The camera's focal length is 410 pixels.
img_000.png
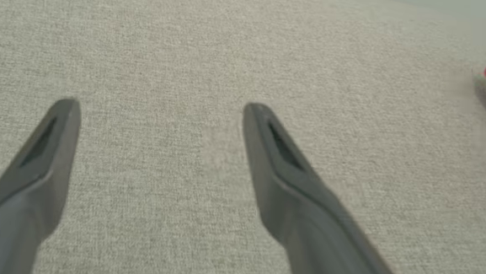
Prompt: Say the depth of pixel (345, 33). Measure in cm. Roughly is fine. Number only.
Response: 36

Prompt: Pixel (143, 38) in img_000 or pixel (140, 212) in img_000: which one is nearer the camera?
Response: pixel (140, 212) in img_000

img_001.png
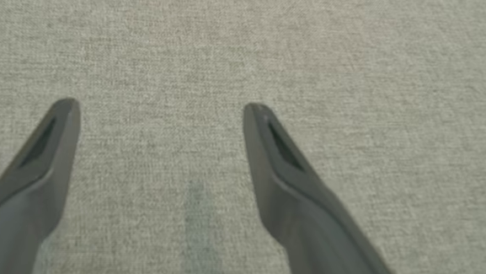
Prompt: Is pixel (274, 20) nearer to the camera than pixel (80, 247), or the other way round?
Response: pixel (80, 247)

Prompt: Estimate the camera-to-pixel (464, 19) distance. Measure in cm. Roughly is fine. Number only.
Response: 23

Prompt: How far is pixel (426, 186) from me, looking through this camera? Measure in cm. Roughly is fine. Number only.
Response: 16

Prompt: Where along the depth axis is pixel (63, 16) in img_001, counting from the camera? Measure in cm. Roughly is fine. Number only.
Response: 14

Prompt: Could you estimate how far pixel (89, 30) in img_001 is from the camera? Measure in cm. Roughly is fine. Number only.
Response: 14

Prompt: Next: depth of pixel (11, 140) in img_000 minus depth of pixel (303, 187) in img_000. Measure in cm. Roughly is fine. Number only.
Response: 10

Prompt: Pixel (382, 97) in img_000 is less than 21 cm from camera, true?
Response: no

